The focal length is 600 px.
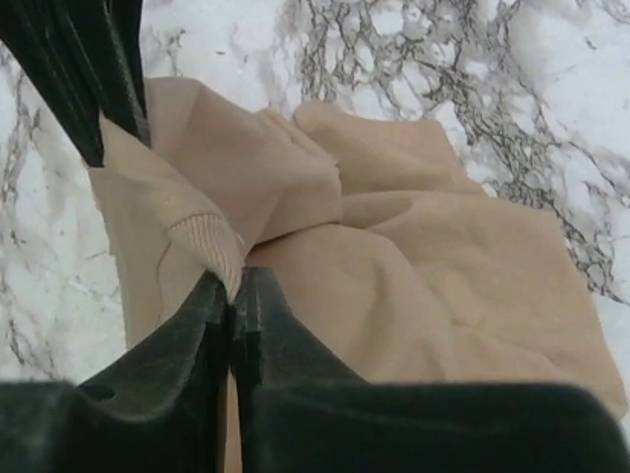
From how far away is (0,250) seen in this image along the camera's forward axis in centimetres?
38.7

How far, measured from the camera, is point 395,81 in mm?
395

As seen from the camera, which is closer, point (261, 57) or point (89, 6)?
point (89, 6)

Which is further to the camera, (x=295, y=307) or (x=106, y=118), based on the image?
(x=295, y=307)

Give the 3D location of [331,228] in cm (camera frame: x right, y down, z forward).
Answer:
(0.8, -0.4, 30.4)

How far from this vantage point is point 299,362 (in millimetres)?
87

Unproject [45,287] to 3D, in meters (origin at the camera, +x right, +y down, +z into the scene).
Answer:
(-0.174, 0.033, 0.377)

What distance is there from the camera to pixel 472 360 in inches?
11.83

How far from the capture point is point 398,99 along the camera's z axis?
0.39 m

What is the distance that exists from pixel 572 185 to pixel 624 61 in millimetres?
92

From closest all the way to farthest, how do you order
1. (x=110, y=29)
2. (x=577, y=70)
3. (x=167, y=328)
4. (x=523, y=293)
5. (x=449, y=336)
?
1. (x=167, y=328)
2. (x=110, y=29)
3. (x=449, y=336)
4. (x=523, y=293)
5. (x=577, y=70)

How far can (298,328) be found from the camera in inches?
4.02

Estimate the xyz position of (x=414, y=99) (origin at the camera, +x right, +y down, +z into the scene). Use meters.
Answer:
(0.064, -0.088, 0.390)

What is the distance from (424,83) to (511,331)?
168 millimetres

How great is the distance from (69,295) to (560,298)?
11.30 inches

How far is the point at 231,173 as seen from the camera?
246 millimetres

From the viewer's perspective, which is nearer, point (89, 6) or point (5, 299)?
point (89, 6)

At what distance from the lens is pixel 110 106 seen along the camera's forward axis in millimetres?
133

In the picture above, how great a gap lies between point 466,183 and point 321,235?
9.5cm

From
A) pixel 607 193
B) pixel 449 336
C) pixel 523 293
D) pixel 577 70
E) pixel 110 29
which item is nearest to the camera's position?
pixel 110 29

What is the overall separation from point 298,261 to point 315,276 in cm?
1.2

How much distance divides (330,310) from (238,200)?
0.07 metres

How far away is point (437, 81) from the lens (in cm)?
39.2
